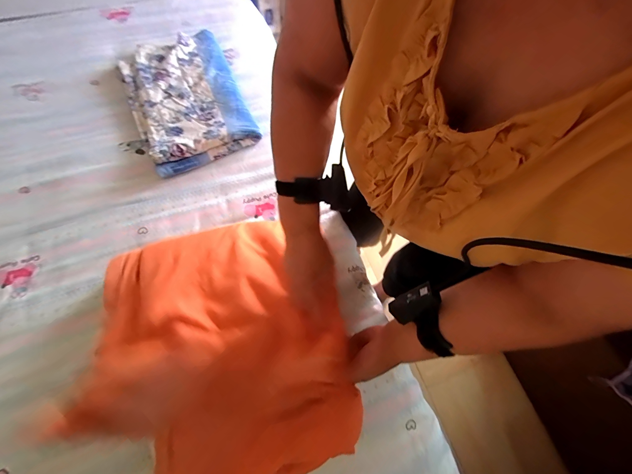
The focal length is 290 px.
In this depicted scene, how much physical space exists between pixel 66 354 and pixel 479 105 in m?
0.883

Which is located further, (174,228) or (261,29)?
(261,29)

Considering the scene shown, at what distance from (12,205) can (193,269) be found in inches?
26.64

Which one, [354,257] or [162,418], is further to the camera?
[354,257]

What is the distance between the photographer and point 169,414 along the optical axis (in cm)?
39.7

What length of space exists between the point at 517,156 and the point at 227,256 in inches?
20.38

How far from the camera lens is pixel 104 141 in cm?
89.2

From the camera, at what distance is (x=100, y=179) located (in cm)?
84.6

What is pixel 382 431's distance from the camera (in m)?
0.628

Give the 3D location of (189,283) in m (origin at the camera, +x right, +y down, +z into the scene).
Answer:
(-0.243, 0.090, 0.555)

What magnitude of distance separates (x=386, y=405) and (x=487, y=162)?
612 millimetres

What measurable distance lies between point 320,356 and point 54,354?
0.656 m

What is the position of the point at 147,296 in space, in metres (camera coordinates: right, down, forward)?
(-0.324, 0.115, 0.552)

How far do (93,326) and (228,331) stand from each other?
16.92 inches

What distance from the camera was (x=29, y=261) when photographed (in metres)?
0.744

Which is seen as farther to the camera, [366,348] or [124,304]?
[124,304]

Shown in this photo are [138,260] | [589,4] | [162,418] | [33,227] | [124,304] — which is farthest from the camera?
[33,227]

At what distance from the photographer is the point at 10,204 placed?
0.811 m

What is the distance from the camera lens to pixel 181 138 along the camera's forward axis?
0.834m

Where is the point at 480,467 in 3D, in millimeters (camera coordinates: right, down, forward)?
(558, 783, 975)

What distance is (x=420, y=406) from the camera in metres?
0.657

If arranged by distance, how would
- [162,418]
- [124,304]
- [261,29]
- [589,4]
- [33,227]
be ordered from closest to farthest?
[589,4], [162,418], [124,304], [33,227], [261,29]

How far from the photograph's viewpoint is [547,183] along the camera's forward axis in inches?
6.85
